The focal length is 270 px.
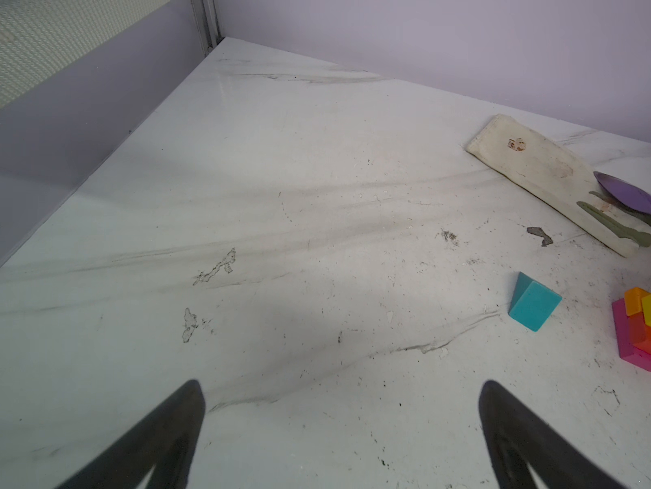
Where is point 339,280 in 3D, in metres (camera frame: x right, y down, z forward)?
(0.014, 0.033, 0.275)

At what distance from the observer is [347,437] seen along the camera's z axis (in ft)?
0.685

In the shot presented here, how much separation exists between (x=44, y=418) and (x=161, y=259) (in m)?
0.127

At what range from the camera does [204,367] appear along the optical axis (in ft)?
0.751

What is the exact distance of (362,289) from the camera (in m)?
0.272

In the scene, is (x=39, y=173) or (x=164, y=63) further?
(x=164, y=63)

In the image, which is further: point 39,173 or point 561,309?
point 39,173

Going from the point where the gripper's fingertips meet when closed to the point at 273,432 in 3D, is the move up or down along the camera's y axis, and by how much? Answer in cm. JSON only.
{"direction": "down", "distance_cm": 8.0}

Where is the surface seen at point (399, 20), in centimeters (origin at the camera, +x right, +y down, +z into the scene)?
(12.3, -34.5, 44.2)

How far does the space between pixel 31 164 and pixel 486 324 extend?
49.2 cm

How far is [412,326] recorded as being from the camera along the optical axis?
0.255 meters

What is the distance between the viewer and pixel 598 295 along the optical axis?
0.285 metres

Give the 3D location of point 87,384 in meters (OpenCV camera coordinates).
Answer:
(-0.176, 0.098, 0.219)

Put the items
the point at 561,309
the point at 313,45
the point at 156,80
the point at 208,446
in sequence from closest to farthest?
the point at 208,446, the point at 561,309, the point at 156,80, the point at 313,45

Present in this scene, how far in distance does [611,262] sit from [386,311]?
295 millimetres

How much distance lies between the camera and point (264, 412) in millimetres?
215

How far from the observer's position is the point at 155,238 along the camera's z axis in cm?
28.7

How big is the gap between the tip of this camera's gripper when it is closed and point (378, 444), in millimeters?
149

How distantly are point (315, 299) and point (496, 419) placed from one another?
19.1cm

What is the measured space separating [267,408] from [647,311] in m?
0.354

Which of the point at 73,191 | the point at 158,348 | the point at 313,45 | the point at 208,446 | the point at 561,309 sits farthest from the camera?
the point at 313,45

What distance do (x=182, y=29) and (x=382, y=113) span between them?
0.352m

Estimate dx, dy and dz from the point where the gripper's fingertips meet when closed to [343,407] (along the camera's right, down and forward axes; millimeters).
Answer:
(9, 70, 124)

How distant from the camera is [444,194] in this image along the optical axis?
34.7 centimetres

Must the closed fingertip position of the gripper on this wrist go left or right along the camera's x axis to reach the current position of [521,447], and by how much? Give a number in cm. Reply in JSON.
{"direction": "right", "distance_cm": 4.7}

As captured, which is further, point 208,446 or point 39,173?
point 39,173

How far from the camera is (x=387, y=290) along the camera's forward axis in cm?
27.2
